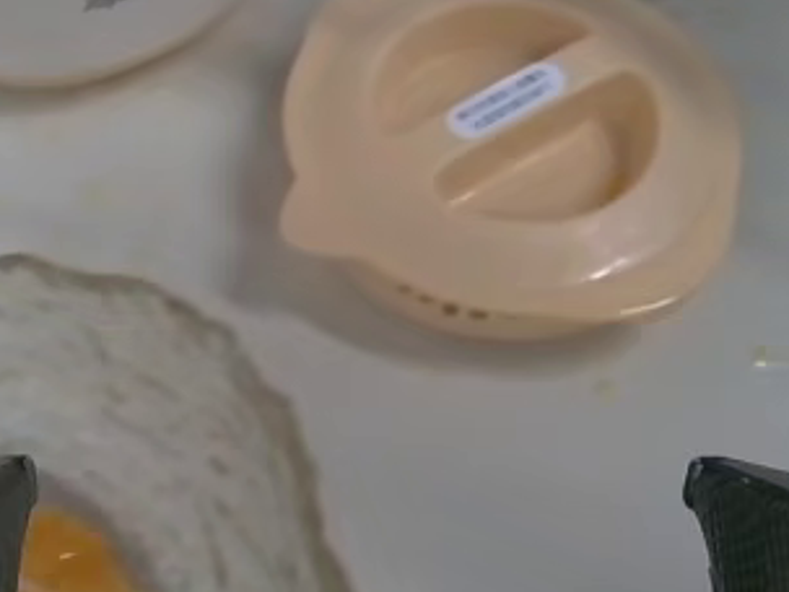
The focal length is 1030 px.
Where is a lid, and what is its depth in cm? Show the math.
Location: (512, 141)
Opposite edges: (284, 119), (741, 157)
Size in pixels = √((741 − 284)² + (157 − 119)²) = 459 px
Physical size ≈ 12.7 cm
Depth = focal length × physical size ÷ size in pixels = 1030 × 12.7 ÷ 459 = 28.5 cm
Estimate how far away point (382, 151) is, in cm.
27.4
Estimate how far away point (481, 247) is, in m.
0.263
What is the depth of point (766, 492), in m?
0.086
